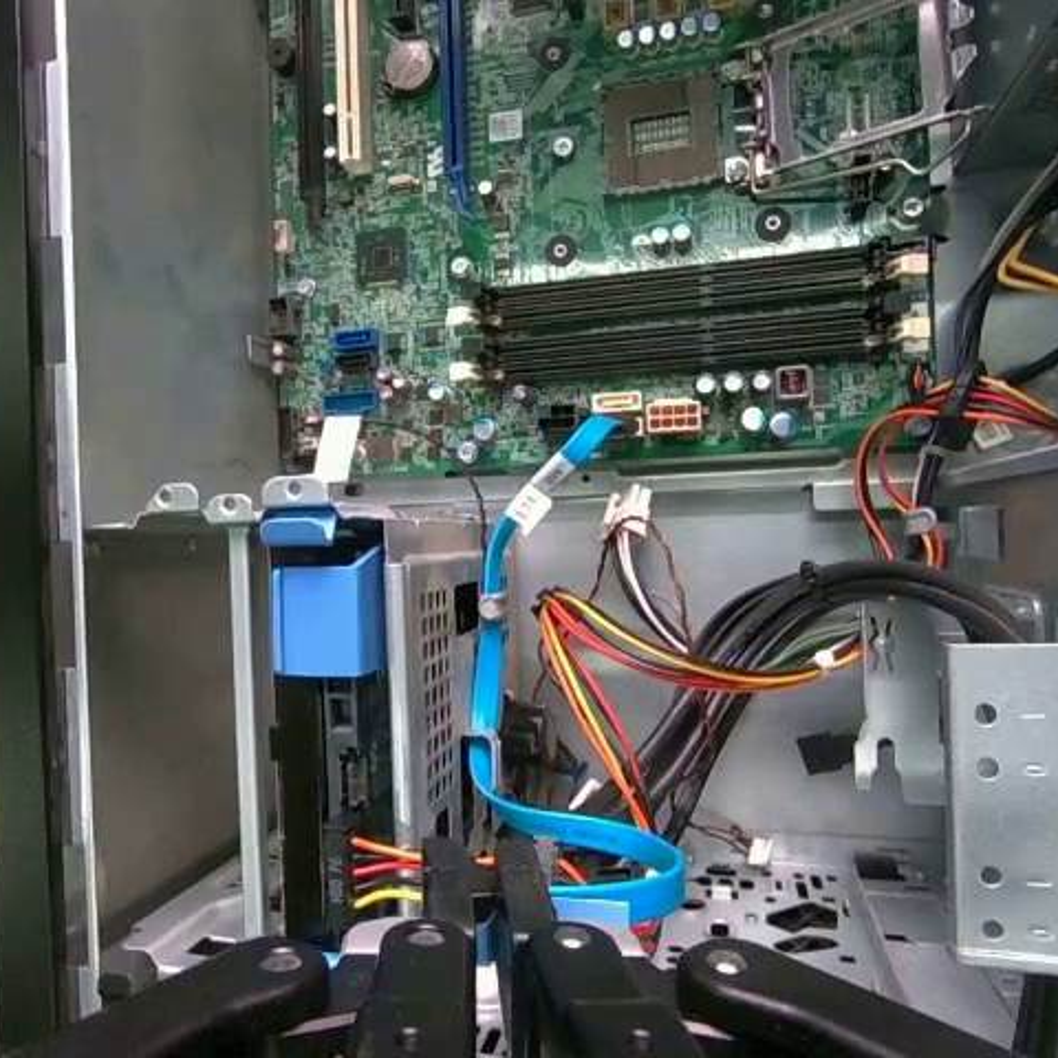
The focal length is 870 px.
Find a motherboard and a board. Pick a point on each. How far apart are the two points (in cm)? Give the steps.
Motherboard: pixel (538, 230), depth ≈ 33.1 cm
Board: pixel (400, 252), depth ≈ 34.7 cm
Offset across the image ≈ 5.3 cm
Depth offset = 34.7 − 33.1 = 1.6 cm
Distance = √(offset across the image² + depth offset²) = √(5.3² + 1.6²) = 5.5 cm
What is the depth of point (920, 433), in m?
0.290
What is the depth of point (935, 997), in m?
0.223
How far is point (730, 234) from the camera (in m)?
0.310
